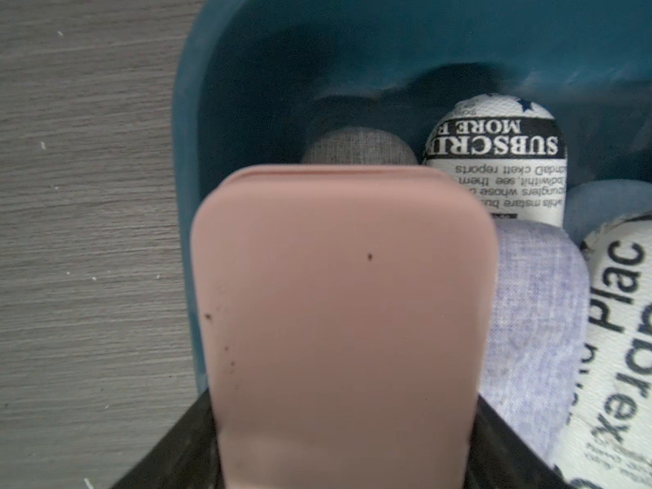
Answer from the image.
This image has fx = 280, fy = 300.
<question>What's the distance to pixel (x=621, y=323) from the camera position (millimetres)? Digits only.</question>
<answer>98</answer>
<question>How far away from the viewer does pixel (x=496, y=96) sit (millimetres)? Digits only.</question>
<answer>112</answer>
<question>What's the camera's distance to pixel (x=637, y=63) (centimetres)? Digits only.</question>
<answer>12</answer>
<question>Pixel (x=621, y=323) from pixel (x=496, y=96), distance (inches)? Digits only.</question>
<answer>4</answer>
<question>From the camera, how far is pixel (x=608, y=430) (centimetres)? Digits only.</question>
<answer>11</answer>
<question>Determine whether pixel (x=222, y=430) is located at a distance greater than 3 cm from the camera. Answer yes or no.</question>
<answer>yes</answer>
